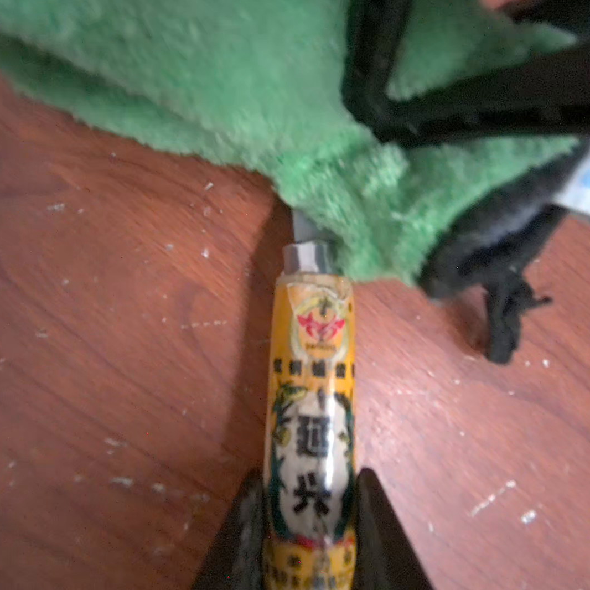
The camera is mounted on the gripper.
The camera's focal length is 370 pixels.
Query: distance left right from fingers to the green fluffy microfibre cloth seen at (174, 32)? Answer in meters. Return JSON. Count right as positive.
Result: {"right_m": -0.025}
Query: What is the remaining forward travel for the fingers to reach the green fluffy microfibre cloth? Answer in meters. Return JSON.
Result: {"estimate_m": 0.017}
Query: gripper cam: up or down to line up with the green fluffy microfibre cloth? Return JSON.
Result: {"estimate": "up"}
